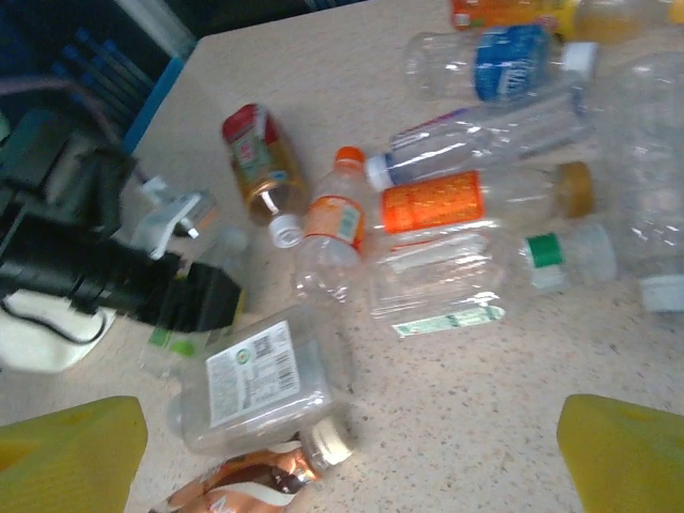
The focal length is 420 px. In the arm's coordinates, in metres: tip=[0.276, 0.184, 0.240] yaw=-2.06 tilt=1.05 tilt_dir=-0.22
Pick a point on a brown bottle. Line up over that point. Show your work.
Brown bottle: at (267, 171)
Where the gripper would land: (501, 472)
Offset right in the picture ≈ -0.162 m
Offset up in the picture ≈ 0.270 m
Picture right, in the arm's axes = (cos(yaw), sin(yaw)) = (cos(-2.06), sin(-2.06)) = (-0.470, -0.883)
Picture up, in the arm's axes = (-sin(yaw), cos(yaw)) = (0.883, -0.470)
Move = offset right · picture right + offset up · picture up = -0.162 · (-0.470, -0.883) + 0.270 · (0.883, -0.470) = (0.315, 0.016) m
New position = tip + move = (0.276, 0.184) + (0.315, 0.016) = (0.591, 0.200) m
Distance to move = √(0.315² + 0.016²) = 0.315 m
Lined up before moving (within 0.02 m)? 0.315 ≥ 0.02, so no
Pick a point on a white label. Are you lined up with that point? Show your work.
White label: at (252, 374)
Where the gripper would land: (501, 472)
Offset right in the picture ≈ -0.168 m
Offset up in the picture ≈ 0.074 m
Picture right, in the arm's axes = (cos(yaw), sin(yaw)) = (cos(-2.06), sin(-2.06)) = (-0.470, -0.883)
Picture up, in the arm's axes = (-sin(yaw), cos(yaw)) = (0.883, -0.470)
Move = offset right · picture right + offset up · picture up = -0.168 · (-0.470, -0.883) + 0.074 · (0.883, -0.470) = (0.144, 0.114) m
New position = tip + move = (0.276, 0.184) + (0.144, 0.114) = (0.420, 0.298) m
Distance to move = √(0.144² + 0.114²) = 0.184 m
Lined up (within 0.02 m)? 0.184 ≥ 0.02, so no
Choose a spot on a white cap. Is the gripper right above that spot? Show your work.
White cap: at (285, 230)
Where the gripper would land: (501, 472)
Offset right in the picture ≈ -0.150 m
Offset up in the picture ≈ 0.210 m
Picture right, in the arm's axes = (cos(yaw), sin(yaw)) = (cos(-2.06), sin(-2.06)) = (-0.470, -0.883)
Picture up, in the arm's axes = (-sin(yaw), cos(yaw)) = (0.883, -0.470)
Move = offset right · picture right + offset up · picture up = -0.150 · (-0.470, -0.883) + 0.210 · (0.883, -0.470) = (0.256, 0.034) m
New position = tip + move = (0.276, 0.184) + (0.256, 0.034) = (0.532, 0.218) m
Distance to move = √(0.256² + 0.034²) = 0.258 m
Lined up (within 0.02 m)? 0.258 ≥ 0.02, so no
